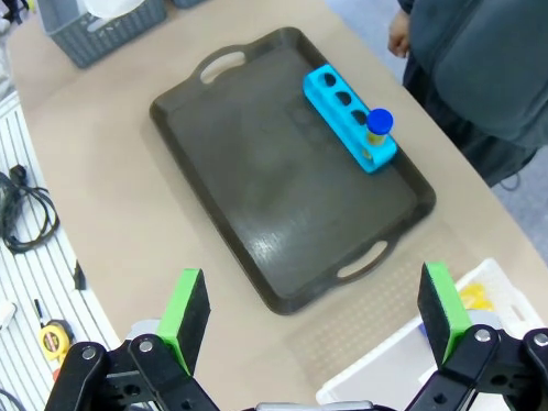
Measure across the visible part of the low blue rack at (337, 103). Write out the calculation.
True size ≈ 17.2 cm
Edges: (313, 71), (385, 163)
Apparent size = √((385 - 313)² + (163 - 71)²) = 117 px
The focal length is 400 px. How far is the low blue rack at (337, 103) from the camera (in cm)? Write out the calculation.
Depth = focal length · true size / apparent size = 400 · 17.2 / 117 = 58.8 cm
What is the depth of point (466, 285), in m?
0.484
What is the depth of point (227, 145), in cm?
60.3
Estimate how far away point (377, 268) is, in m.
0.548
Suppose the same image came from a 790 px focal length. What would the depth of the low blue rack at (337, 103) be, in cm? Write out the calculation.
Depth = focal length · true size / apparent size = 790 · 17.2 / 117 = 116.1 cm
